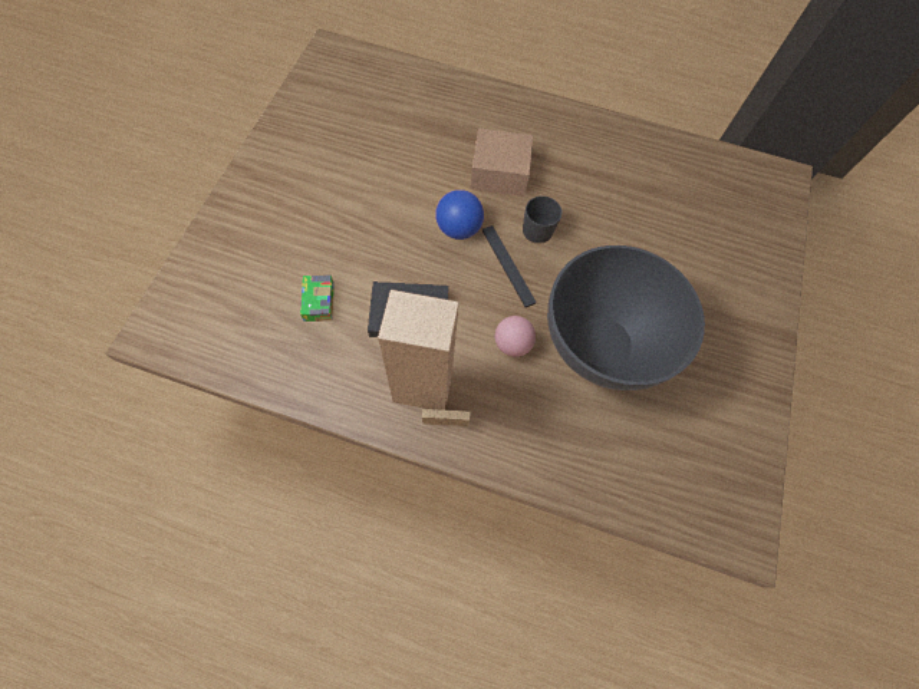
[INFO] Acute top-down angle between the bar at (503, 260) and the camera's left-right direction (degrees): 65
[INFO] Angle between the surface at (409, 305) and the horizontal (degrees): 0
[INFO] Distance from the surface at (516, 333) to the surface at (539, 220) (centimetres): 23.3
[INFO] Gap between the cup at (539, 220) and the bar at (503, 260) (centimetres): 3.9
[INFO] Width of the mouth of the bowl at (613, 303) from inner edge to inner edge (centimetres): 19.0
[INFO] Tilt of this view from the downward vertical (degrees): 23
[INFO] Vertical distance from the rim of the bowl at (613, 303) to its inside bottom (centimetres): 10.0
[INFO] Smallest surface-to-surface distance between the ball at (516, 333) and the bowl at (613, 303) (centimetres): 2.3
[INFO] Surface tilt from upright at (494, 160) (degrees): 90
